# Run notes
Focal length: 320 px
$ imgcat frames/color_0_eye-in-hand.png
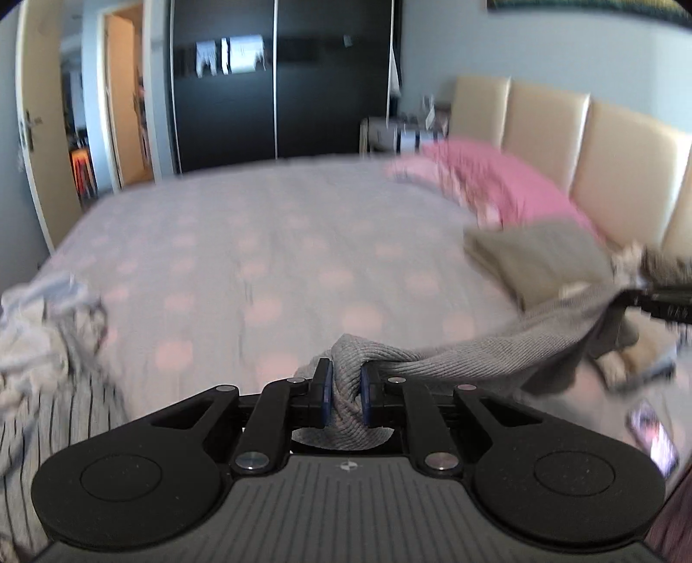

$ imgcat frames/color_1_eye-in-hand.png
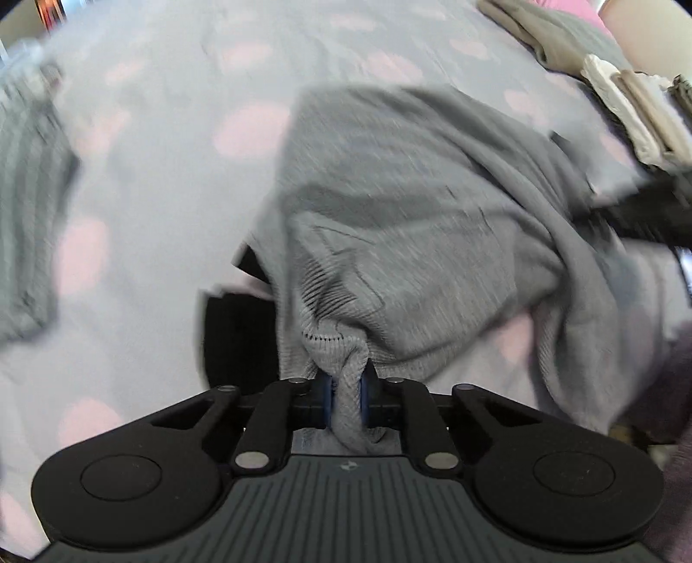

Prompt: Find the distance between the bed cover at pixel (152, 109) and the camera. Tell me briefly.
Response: Close to 25.8 cm.

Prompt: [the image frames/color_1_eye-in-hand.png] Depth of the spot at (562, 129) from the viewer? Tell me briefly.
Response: About 33.3 cm.

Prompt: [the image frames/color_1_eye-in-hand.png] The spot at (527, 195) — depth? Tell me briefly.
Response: Its depth is about 19.2 cm.

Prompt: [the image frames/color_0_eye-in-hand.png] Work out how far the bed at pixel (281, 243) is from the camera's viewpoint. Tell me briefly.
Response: Looks like 79.5 cm.

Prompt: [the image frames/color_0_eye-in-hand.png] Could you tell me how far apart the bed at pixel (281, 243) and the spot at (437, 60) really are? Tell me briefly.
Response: It's about 183.7 cm.

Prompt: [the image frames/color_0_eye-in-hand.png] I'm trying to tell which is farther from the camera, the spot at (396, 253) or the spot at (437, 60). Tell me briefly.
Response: The spot at (437, 60) is further.

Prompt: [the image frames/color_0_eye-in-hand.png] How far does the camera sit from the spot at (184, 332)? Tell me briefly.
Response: 51.5 cm or so.

